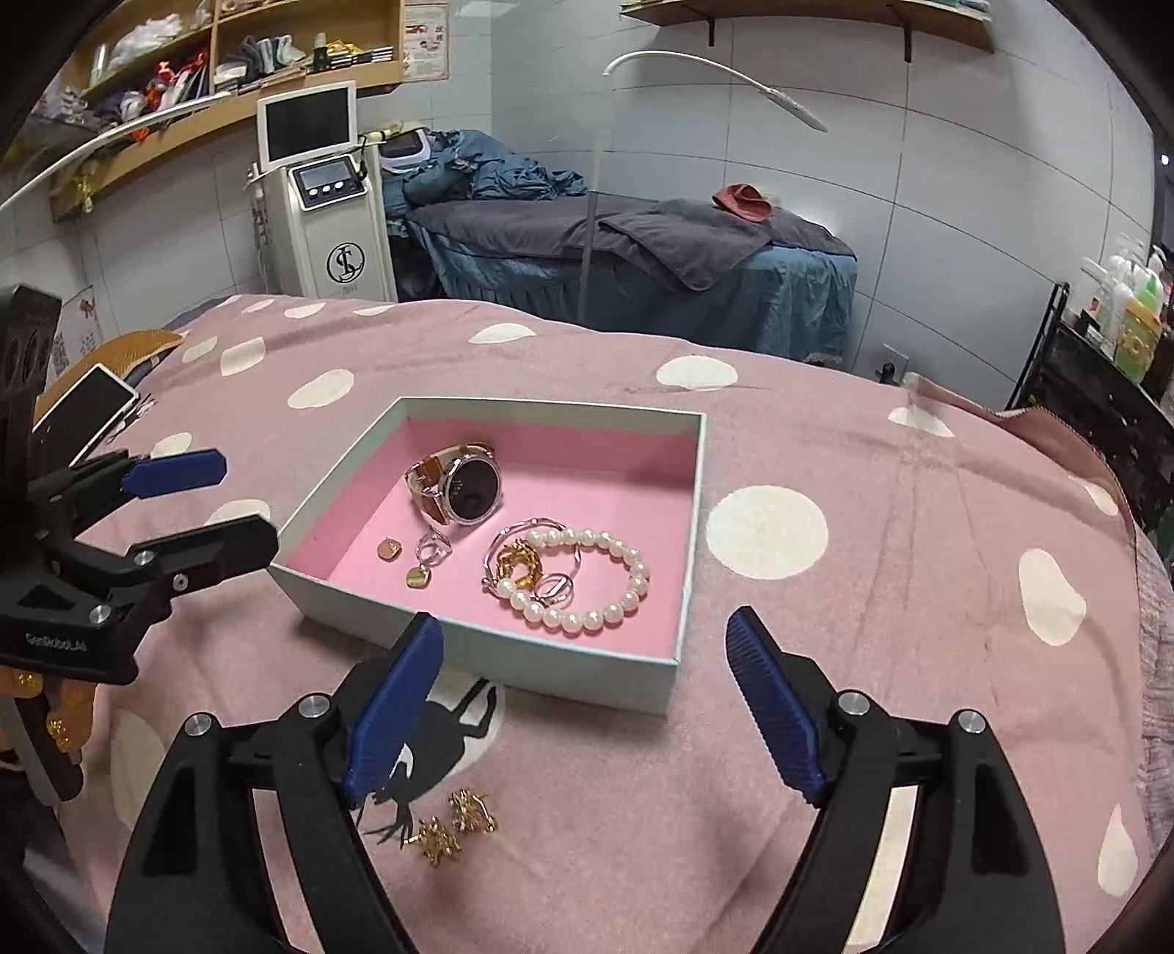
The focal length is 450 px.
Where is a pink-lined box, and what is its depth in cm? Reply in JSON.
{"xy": [613, 468], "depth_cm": 27.5}
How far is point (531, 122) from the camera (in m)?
1.735
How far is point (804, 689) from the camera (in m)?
0.077
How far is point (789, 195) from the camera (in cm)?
103.1
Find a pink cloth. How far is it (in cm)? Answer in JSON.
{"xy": [646, 833], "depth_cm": 12.7}
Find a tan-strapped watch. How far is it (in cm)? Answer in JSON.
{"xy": [454, 485], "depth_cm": 23.6}
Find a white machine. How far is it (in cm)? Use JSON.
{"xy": [320, 183], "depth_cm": 94.6}
